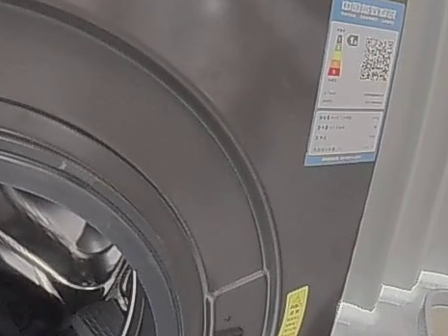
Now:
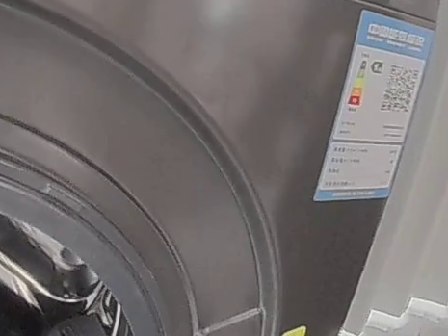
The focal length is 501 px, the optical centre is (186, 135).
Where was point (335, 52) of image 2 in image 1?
[313, 29]
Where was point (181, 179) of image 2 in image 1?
[181, 151]
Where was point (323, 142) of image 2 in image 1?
[309, 113]
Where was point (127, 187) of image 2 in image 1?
[134, 161]
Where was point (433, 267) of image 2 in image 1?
[440, 239]
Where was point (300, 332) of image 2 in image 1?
[303, 291]
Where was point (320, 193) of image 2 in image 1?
[310, 159]
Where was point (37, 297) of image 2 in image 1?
[56, 287]
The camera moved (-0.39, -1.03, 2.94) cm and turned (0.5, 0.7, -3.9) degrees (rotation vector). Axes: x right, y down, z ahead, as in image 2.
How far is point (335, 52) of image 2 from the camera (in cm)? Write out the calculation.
In image 1: (313, 29)
Lens distortion: small
Corrected for the turn = (313, 29) rotated by (-0.5, -0.7, 3.9) degrees = (313, 43)
Disparity in x = 313 - 335 = -22 px
Pixels from centre = 313 - 186 = 127 px
Depth = (focal length * move right - pixels from centre * move ahead) / disparity = (501 * (-0.39) - 127 * 2.94) / (-22) = (-195.39 - 373.38) / (-22) = -568.77 / (-22) = 25.9 cm
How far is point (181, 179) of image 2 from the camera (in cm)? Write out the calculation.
In image 1: (181, 151)
Lens distortion: small
Corrected for the turn = (181, 151) rotated by (-0.5, -0.7, 3.9) degrees = (174, 155)
Disparity in y = 155 - 179 = -24 px
Pixels from centre = 155 - 135 = 20 px
Depth = (focal length * move down - pixels from centre * move ahead) / disparity = (501 * (-1.03) - 20 * 2.94) / (-24) = (-516.03 - 58.8) / (-24) = -574.83 / (-24) = 24.0 cm
